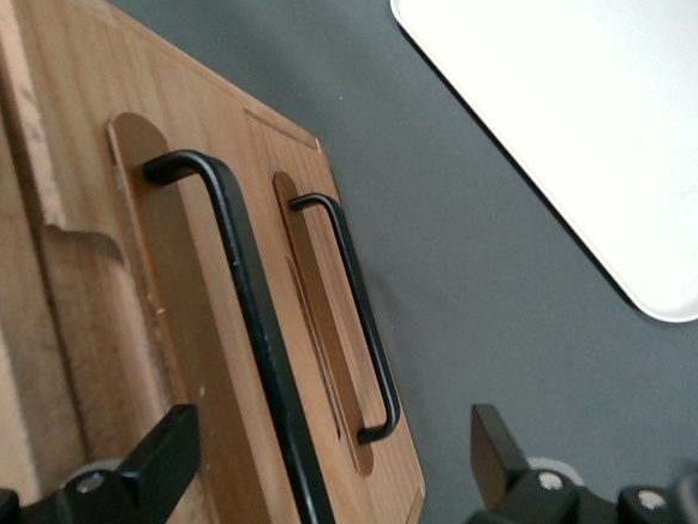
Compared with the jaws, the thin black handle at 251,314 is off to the left.
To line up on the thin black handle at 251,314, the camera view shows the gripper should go up.
